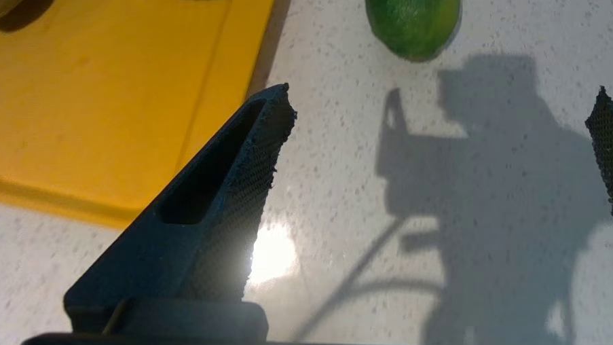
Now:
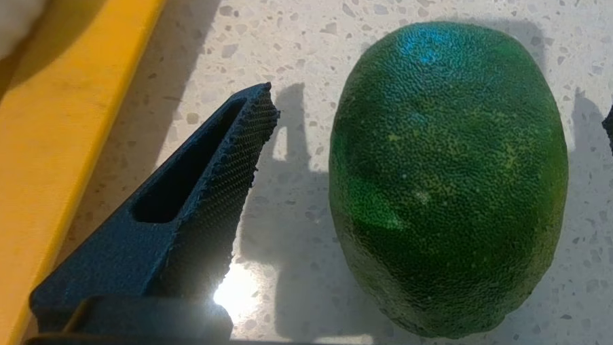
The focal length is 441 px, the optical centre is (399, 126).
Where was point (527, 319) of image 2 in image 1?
[465, 86]
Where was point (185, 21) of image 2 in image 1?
out of view
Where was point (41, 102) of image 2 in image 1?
out of view
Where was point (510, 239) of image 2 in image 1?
[436, 10]
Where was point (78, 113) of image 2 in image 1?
out of view
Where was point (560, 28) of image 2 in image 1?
out of view
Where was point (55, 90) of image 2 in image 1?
out of view
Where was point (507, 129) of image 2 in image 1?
out of view
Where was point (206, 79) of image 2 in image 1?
out of view
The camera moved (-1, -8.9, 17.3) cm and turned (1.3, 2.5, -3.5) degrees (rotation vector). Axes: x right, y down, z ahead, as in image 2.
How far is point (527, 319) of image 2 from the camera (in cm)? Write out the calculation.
Same point in image 1: (465, 86)
Lens distortion: small
Corrected for the turn = (465, 86) rotated by (-1.3, -2.5, 3.5) degrees = (447, 100)
Disparity in y = 100 - 319 = -219 px
Pixels from centre = 100 - 126 = -26 px
Depth = (focal length · move down - pixels from centre · move ahead) / disparity = (441 · (-8.9) - (-26) · 17.3) / (-219) = (-3924.9 - (-449.8)) / (-219) = -3475.1 / (-219) = 15.9 cm
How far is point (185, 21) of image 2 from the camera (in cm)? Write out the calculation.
Same point in image 1: out of view, so can't triangulate
Depth ≈ 15.0 cm
